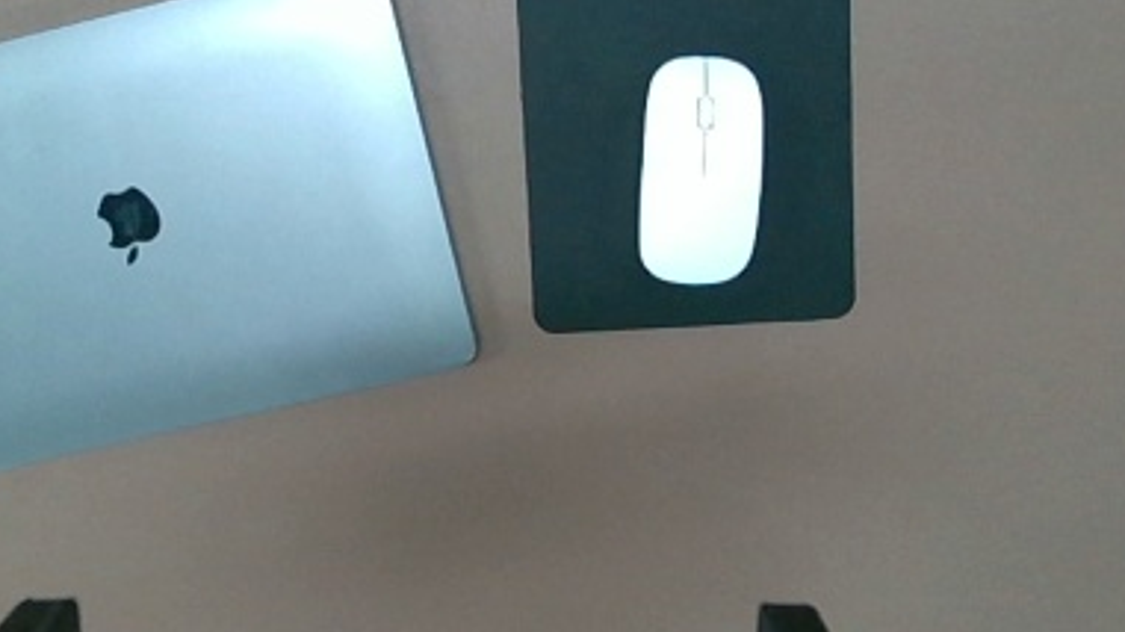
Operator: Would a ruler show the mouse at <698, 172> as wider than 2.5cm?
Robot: yep
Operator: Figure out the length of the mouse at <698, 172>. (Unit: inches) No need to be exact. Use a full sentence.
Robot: Along its longest axis, the mouse at <698, 172> measures 4in.
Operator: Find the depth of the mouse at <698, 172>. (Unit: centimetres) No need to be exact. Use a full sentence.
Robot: From where the picture was taken, the mouse at <698, 172> is about 57cm away.
